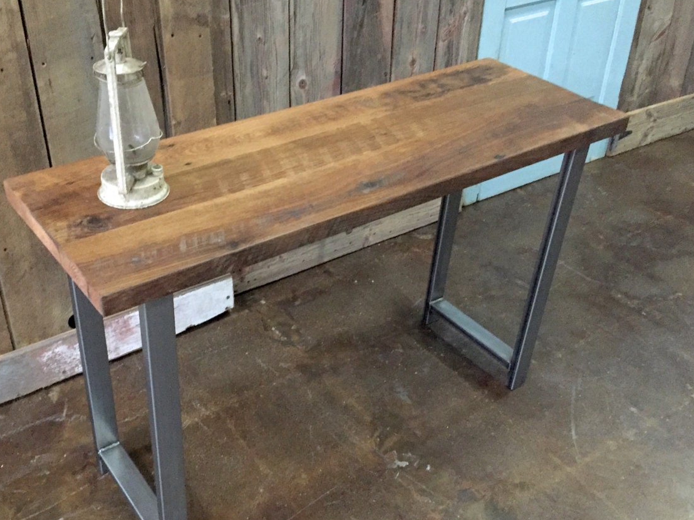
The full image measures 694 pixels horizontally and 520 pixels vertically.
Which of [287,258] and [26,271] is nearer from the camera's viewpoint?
[26,271]

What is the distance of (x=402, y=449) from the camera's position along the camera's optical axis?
193 centimetres

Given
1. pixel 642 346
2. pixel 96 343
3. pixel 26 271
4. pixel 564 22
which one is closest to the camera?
pixel 96 343

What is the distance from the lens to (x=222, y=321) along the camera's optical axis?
7.68 feet

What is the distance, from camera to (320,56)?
2277 millimetres

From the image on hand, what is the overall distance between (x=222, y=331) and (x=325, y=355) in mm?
339

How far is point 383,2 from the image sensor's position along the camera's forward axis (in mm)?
2323

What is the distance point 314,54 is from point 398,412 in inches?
42.9

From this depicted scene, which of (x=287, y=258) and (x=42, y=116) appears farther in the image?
(x=287, y=258)

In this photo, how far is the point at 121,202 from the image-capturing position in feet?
4.31

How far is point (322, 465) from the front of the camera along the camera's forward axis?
73.6 inches

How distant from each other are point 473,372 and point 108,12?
139cm

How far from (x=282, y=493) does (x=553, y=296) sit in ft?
3.98

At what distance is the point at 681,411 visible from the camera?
2.10 metres

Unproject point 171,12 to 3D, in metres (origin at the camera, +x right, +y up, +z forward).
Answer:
(-0.44, 0.62, 1.85)

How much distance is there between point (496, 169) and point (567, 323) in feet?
3.35

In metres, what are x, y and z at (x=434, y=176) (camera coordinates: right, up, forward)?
(0.17, 0.16, 1.48)

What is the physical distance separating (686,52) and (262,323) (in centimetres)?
240

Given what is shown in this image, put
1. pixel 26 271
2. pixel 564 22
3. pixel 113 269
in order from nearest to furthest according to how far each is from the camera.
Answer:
pixel 113 269
pixel 26 271
pixel 564 22

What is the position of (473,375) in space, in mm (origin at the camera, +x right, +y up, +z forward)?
(365, -337, 2188)

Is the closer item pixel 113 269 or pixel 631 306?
pixel 113 269

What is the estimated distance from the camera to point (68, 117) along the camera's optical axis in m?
1.81

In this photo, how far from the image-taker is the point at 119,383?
2092 millimetres
